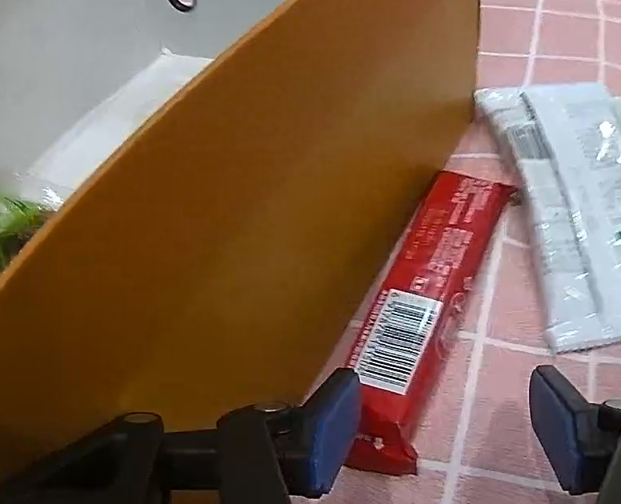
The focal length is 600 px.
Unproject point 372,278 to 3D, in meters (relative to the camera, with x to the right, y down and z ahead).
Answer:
(0.022, 0.009, 0.209)

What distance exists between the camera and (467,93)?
9.77 inches

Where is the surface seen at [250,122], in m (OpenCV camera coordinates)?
(-0.013, -0.027, 0.126)

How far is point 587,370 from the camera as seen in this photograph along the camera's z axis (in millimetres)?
173

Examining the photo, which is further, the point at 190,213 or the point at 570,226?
the point at 570,226

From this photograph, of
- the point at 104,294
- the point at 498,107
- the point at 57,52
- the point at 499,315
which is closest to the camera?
the point at 104,294

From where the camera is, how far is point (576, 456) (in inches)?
3.67

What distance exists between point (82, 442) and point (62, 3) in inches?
10.63

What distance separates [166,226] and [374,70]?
0.086 m

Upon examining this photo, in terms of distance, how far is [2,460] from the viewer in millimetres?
86

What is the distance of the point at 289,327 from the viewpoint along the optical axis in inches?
6.53

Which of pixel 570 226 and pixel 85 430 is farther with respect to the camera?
pixel 570 226

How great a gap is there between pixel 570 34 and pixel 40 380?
323 mm

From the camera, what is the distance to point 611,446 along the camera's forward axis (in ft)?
0.299

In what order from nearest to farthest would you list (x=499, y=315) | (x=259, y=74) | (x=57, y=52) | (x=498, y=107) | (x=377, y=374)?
1. (x=259, y=74)
2. (x=377, y=374)
3. (x=499, y=315)
4. (x=498, y=107)
5. (x=57, y=52)

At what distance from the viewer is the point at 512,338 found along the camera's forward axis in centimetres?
18.7

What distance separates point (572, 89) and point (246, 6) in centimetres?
17.4

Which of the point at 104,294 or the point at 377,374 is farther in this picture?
the point at 377,374

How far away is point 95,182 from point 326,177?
0.079 metres

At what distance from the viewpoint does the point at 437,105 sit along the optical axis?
0.220 meters

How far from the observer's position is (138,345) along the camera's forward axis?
113mm

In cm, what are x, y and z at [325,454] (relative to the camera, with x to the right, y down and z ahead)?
(0.2, 3.7, 10.5)
